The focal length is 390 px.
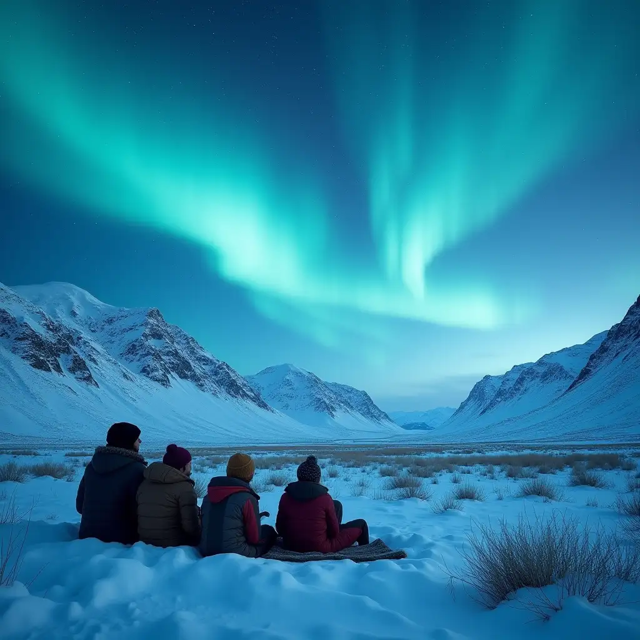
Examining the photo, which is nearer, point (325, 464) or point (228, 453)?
point (325, 464)

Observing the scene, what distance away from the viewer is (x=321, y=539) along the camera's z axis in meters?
4.53

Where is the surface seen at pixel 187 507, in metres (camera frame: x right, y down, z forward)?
(-1.50, 2.13, 4.38)

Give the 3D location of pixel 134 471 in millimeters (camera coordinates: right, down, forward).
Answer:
(-2088, 1702, 4328)

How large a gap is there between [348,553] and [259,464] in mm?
15070

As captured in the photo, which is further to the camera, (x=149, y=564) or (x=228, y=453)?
(x=228, y=453)

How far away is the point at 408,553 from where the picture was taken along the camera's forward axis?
15.6 feet

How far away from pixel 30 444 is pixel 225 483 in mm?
51237

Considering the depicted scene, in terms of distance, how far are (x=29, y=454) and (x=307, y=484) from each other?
27038mm

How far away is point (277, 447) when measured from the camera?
179 feet

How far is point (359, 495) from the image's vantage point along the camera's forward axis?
10.0 m

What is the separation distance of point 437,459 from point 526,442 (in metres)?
48.7

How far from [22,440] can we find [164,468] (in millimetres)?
61436

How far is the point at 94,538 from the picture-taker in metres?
4.32

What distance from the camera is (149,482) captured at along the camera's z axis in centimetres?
416

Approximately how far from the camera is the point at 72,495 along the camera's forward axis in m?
9.22

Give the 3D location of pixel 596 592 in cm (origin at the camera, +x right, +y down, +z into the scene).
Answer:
(212, 208, 295)

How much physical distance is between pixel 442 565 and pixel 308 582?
5.51ft

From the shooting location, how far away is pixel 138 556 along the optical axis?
3.92 meters

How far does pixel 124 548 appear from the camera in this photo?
4148 mm

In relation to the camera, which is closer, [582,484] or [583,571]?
[583,571]

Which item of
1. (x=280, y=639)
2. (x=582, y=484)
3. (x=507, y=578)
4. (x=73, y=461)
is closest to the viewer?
(x=280, y=639)

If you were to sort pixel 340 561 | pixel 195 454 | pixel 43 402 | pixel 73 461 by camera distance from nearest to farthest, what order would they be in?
pixel 340 561
pixel 73 461
pixel 195 454
pixel 43 402
